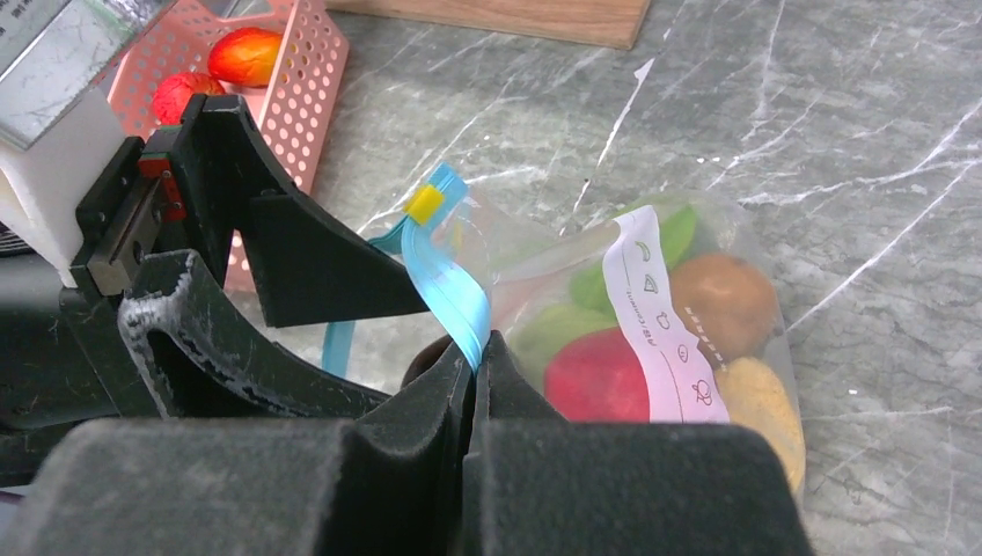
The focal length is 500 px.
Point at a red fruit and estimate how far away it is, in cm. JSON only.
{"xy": [175, 86], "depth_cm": 49.4}
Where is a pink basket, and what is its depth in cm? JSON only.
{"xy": [291, 107], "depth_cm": 43.7}
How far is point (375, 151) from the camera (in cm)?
46.5
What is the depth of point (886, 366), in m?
0.29
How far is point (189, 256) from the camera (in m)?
0.10
